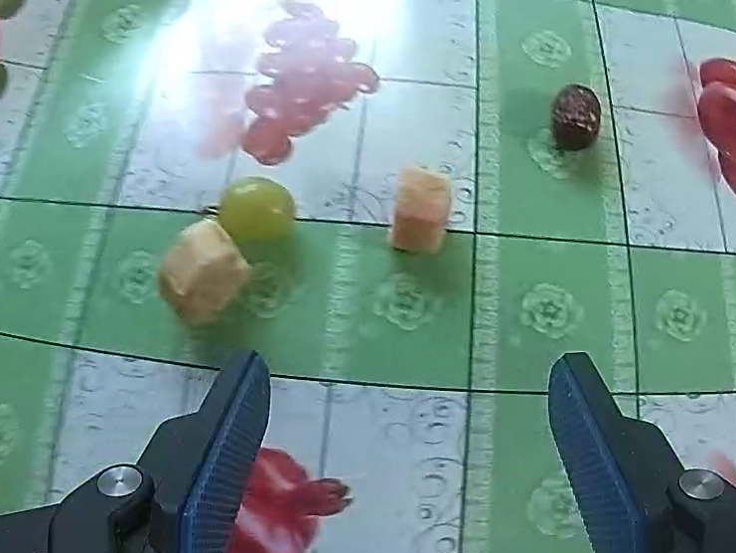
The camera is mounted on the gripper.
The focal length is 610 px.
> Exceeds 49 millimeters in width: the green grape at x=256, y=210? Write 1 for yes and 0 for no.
0
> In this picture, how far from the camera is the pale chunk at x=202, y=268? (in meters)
Approx. 0.185 meters.
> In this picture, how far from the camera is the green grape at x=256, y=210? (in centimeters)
Approx. 20.6 centimeters.
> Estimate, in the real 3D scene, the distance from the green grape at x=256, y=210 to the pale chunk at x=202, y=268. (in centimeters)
Approx. 3.1 centimeters.
